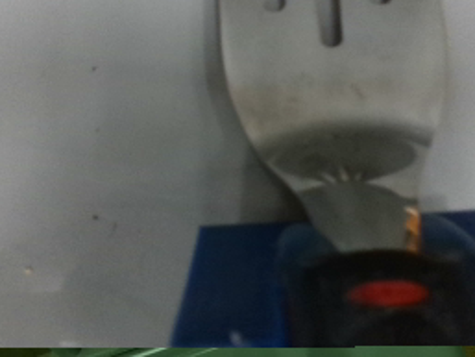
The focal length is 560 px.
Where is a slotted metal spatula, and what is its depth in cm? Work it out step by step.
Location: (337, 97)
Endpoints: (228, 84), (444, 74)
Size in the image = sqrt((444 - 228)**2 + (84 - 74)**2) = 216 px
Actual size ~ 3.9 cm
Distance from the camera = focal length * actual size / size in the image = 560 * 3.9 / 216 = 10.1 cm
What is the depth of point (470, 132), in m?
0.107
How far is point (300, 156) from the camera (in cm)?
9.6
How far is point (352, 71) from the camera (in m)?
0.101
